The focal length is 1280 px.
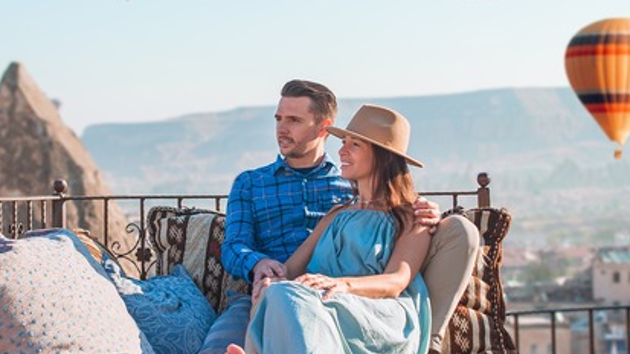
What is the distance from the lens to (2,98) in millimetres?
30426

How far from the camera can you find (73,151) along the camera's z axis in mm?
29819

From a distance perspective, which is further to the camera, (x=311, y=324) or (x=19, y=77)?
(x=19, y=77)

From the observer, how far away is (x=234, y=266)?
4.08 metres

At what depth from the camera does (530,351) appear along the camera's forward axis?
192ft

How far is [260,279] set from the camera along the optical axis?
381cm

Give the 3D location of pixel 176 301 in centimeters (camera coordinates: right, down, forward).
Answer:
(-43, 38, 397)

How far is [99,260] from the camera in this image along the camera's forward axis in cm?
387

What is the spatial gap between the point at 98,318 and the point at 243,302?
0.68m

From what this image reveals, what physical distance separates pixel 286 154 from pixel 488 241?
2.45ft

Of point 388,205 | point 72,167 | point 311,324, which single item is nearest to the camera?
point 311,324

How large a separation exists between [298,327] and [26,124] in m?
27.6

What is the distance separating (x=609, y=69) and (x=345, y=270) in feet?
50.4

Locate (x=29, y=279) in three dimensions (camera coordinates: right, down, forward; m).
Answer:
(-0.74, 0.27, 3.33)

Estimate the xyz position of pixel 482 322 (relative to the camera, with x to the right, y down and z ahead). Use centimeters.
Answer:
(54, 47, 412)

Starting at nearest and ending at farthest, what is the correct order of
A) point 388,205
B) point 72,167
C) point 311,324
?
point 311,324 → point 388,205 → point 72,167

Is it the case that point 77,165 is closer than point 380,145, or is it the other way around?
point 380,145

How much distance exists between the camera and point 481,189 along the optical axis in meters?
5.47

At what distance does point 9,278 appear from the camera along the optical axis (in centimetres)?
330

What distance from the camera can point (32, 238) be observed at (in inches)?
142

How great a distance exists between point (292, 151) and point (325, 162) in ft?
0.52

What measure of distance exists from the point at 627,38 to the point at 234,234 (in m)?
15.4

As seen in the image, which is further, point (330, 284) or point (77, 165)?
point (77, 165)
